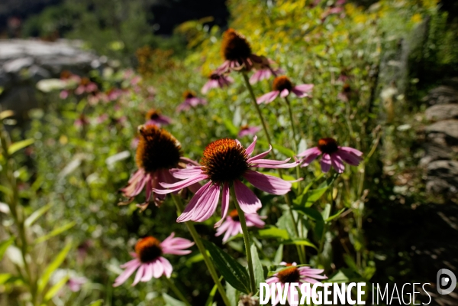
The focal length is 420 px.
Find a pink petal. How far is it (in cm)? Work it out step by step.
Position in the image: (179, 184)
Edge pixels: (153, 191), (206, 176)
Apparent size = sqrt((206 - 153)^2 + (191 - 176)^2) = 55 px
Physical size ≈ 3.6 cm
Distance from the camera = focal length * physical size / apparent size = 420 * 3.6 / 55 = 27.5 cm
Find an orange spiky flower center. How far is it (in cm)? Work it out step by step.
Position in the image: (156, 149)
Edge pixels: (140, 128), (172, 167)
Apparent size = sqrt((172 - 140)^2 + (167 - 128)^2) = 50 px
Physical size ≈ 4.1 cm
Distance from the camera = focal length * physical size / apparent size = 420 * 4.1 / 50 = 34.4 cm
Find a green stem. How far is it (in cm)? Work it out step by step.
Position in the image: (245, 239)
Edge pixels: (233, 186), (255, 292)
Apparent size = sqrt((255 - 233)^2 + (292 - 186)^2) = 108 px
Physical size ≈ 6.5 cm
Distance from the camera = focal length * physical size / apparent size = 420 * 6.5 / 108 = 25.3 cm
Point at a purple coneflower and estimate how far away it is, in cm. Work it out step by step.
Position in the image: (226, 176)
Edge pixels: (154, 191), (298, 162)
Apparent size = sqrt((298 - 154)^2 + (191 - 162)^2) = 147 px
Physical size ≈ 9.4 cm
Distance from the camera = focal length * physical size / apparent size = 420 * 9.4 / 147 = 26.9 cm
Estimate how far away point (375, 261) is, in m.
0.439
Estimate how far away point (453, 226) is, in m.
0.475
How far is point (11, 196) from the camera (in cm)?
48.6
